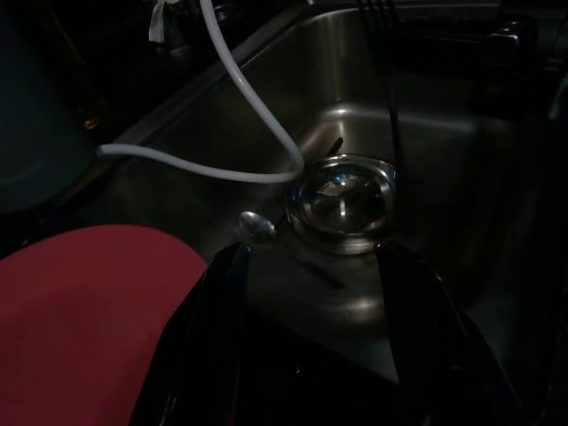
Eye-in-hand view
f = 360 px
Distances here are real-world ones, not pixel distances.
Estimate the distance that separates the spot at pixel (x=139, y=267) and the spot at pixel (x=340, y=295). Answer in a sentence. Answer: The actual distance between the spot at pixel (x=139, y=267) and the spot at pixel (x=340, y=295) is close to 27.9cm.
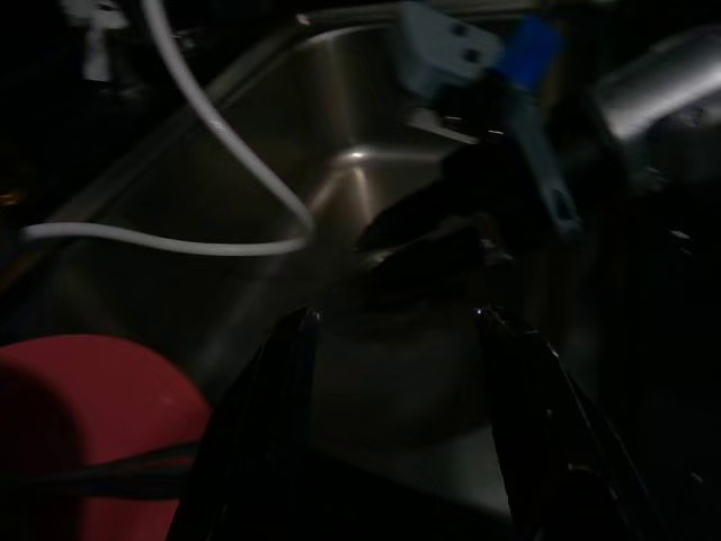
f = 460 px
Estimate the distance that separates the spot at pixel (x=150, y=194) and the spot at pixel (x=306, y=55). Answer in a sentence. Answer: The actual distance between the spot at pixel (x=150, y=194) and the spot at pixel (x=306, y=55) is close to 28.1cm.
